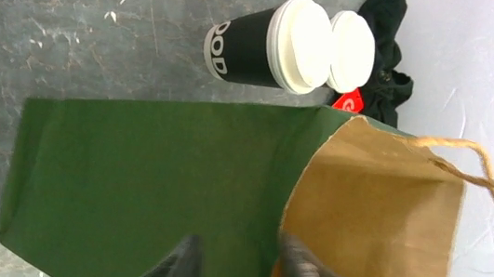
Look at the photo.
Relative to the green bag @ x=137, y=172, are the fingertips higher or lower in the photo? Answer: lower
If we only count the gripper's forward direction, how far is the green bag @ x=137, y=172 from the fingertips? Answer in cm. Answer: 5.6 cm
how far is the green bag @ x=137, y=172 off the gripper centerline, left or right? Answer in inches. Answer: left by 2.0 in
